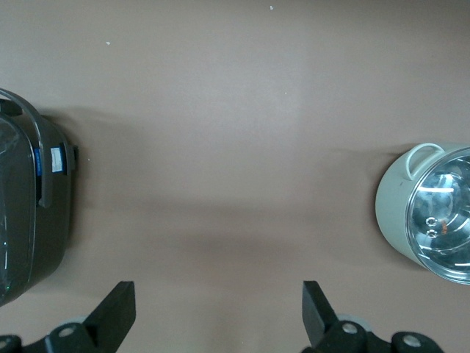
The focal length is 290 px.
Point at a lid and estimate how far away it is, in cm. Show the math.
Location: (438, 213)
Edges: (438, 161), (438, 274)
Size in pixels = 274 - 161 = 113 px
Actual size ≈ 19.7 cm
Distance = focal length · actual size / size in pixels = 290 · 19.7 / 113 = 50.6 cm
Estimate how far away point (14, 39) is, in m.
0.580
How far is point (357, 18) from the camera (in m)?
0.565
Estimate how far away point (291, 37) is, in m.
0.571
